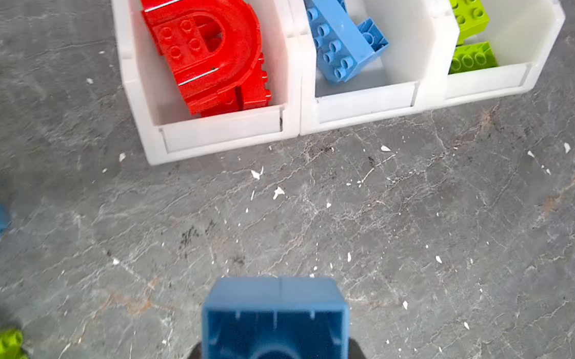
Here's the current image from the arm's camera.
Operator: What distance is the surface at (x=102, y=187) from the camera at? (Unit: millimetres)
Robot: 273
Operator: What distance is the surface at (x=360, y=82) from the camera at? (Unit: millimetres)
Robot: 334
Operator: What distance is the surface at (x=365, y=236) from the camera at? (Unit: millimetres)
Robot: 309
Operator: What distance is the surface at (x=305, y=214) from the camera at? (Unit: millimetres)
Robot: 302
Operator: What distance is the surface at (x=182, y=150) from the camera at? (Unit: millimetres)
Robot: 257
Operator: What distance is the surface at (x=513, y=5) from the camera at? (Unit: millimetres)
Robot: 331
